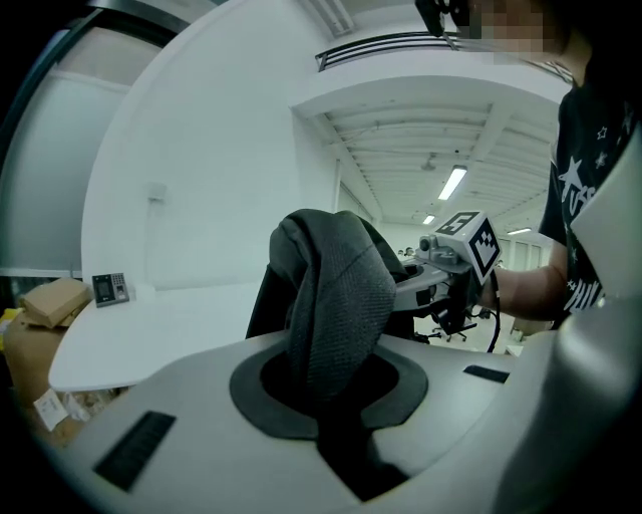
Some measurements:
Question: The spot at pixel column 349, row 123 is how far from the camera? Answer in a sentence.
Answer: The depth of the spot at pixel column 349, row 123 is 1.590 m.

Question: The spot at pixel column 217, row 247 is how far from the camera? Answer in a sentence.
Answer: The depth of the spot at pixel column 217, row 247 is 0.864 m.

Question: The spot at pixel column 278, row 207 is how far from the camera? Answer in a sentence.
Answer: The depth of the spot at pixel column 278, row 207 is 1.304 m.

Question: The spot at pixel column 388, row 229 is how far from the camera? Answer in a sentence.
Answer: The depth of the spot at pixel column 388, row 229 is 5.766 m.

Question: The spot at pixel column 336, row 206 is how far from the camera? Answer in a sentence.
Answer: The depth of the spot at pixel column 336, row 206 is 2.290 m.

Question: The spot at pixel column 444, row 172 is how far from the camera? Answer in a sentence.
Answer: The depth of the spot at pixel column 444, row 172 is 2.064 m.

